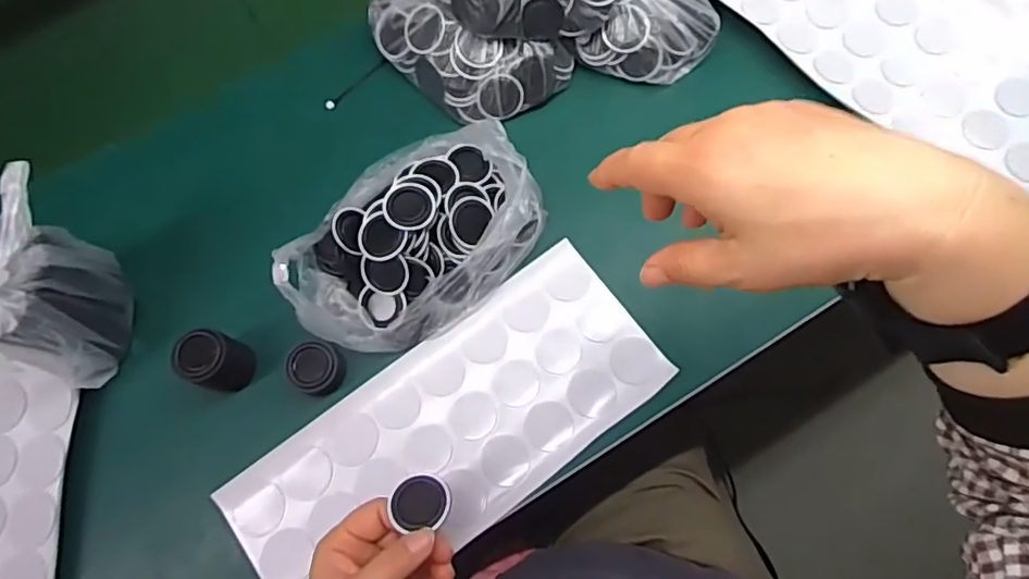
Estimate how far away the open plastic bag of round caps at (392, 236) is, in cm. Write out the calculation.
Endpoints: (300, 322), (526, 161)
True size ≈ 21.3 cm
Apparent size = sqrt((526 - 300)^2 + (322 - 161)^2) = 277 px
Focal length ≈ 620 px
Depth = focal length * true size / apparent size = 620 * 21.3 / 277 = 47.7 cm
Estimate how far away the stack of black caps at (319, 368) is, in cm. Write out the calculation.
Endpoints: (284, 368), (346, 368)
True size ≈ 4.6 cm
Apparent size = 346 - 284 = 62 px
Depth = focal length * true size / apparent size = 620 * 4.6 / 62 = 46.0 cm
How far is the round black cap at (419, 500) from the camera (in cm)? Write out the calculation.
Endpoints: (387, 504), (451, 504)
True size ≈ 4.0 cm
Apparent size = 451 - 387 = 64 px
Depth = focal length * true size / apparent size = 620 * 4.0 / 64 = 38.8 cm
